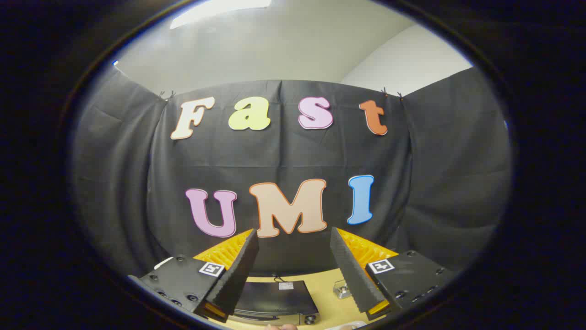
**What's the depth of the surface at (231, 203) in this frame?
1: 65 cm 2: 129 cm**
1

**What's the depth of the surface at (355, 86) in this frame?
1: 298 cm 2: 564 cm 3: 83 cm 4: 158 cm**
3

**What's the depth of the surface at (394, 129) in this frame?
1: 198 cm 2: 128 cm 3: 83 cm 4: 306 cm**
3

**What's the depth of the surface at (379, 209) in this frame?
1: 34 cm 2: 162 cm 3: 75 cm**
3

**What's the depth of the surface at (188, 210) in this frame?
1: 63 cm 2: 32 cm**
1

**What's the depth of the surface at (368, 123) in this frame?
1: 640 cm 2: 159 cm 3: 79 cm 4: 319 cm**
3

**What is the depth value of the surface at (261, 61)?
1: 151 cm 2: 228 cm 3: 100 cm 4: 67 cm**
1

